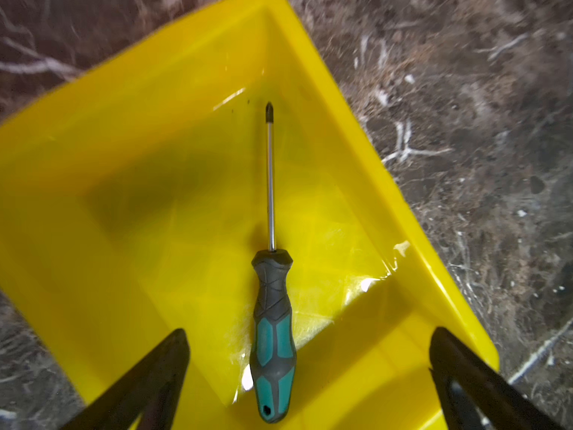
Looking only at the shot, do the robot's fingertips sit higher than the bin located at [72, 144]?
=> no
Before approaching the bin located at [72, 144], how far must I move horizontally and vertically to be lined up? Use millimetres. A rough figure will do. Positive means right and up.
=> -119, 55
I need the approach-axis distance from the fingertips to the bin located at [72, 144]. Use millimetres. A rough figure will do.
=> 62
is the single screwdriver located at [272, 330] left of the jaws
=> yes
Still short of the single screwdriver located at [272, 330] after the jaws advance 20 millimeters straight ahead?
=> yes
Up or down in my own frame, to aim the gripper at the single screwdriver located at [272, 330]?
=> down
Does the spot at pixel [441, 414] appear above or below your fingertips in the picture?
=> below
